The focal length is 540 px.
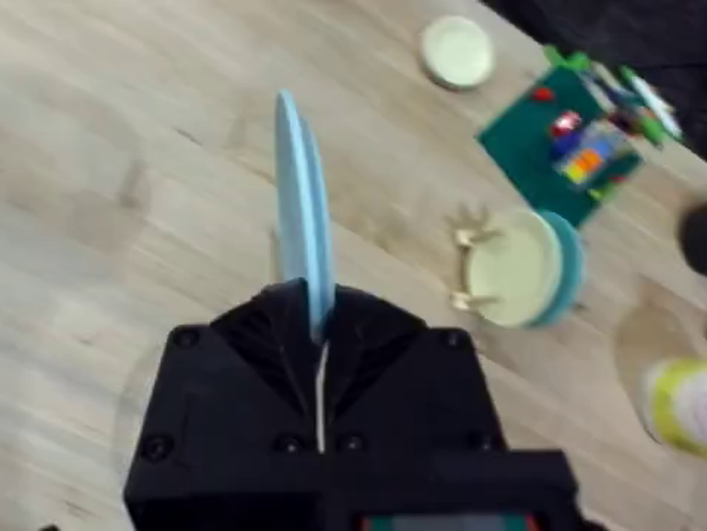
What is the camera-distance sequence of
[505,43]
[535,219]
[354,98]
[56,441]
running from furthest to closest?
[505,43] → [354,98] → [535,219] → [56,441]

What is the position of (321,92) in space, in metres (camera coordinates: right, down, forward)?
(-0.033, -0.180, 0.555)

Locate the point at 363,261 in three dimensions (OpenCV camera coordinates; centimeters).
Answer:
(0.9, -0.4, 55.3)

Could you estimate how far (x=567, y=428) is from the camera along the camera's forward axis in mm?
612

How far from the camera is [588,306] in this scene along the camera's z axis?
0.637 m

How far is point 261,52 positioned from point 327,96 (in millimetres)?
80

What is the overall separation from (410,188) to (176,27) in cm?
28.5

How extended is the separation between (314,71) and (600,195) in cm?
36.0

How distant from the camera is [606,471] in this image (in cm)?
62.2

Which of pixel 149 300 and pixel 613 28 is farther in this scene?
pixel 613 28

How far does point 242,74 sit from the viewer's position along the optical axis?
1.737 ft

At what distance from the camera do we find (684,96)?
196.2 cm

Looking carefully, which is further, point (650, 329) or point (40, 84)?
point (650, 329)

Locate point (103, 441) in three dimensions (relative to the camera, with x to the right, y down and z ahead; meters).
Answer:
(-0.218, 0.154, 0.458)

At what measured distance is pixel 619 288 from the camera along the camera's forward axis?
653 millimetres

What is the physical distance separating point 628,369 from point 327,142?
432 mm

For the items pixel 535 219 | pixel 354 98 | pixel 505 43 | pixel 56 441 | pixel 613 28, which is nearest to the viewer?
pixel 56 441

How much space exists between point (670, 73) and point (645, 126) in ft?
5.560

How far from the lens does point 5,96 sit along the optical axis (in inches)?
18.00

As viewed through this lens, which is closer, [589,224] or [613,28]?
[589,224]

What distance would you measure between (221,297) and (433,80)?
1.084 ft

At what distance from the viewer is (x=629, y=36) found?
1905 millimetres

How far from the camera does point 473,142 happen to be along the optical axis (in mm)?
608
